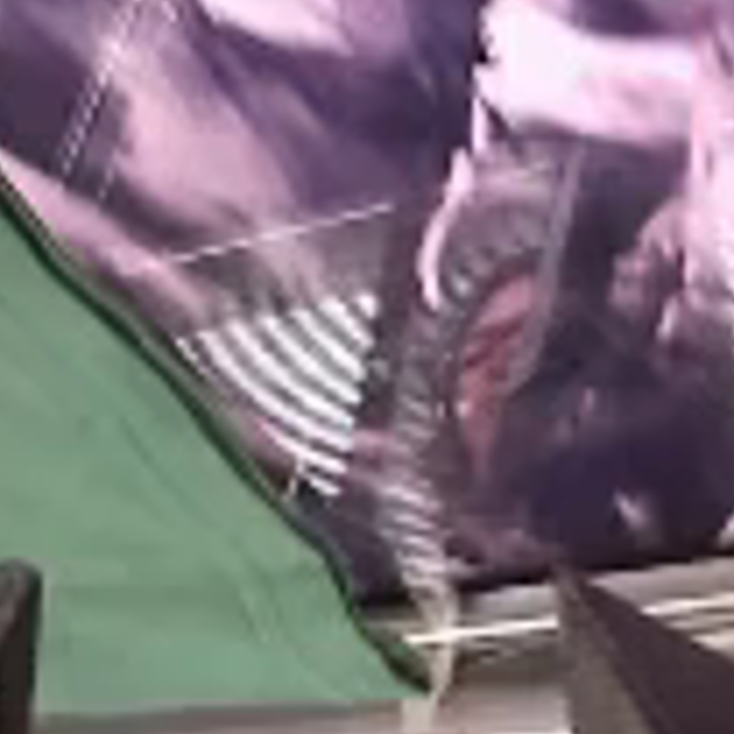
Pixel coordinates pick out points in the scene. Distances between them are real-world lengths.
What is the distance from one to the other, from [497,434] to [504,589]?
0.151 ft

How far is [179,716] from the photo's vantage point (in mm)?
365

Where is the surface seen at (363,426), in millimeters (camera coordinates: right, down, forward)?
(-1, 11, 287)

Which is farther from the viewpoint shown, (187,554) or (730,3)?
(187,554)

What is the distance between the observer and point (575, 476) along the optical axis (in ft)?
0.952

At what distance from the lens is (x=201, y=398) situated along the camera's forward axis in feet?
0.939

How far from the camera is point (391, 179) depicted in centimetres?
24.4

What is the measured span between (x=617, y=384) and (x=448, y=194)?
0.049m

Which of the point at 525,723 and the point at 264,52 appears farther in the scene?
the point at 525,723

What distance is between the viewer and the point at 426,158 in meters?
0.240

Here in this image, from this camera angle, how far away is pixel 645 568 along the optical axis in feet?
1.008

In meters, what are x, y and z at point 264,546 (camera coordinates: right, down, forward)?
(-0.020, 0.035, 0.317)

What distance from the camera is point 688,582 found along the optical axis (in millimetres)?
307

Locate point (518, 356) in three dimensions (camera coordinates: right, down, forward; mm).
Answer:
(25, -2, 269)

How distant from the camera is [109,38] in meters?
0.231

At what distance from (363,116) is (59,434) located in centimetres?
9.8

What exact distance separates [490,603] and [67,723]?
4.52 inches

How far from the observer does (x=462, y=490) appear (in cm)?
29.7

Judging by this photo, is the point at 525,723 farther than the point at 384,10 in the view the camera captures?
Yes

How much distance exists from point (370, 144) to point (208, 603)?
12.9 cm
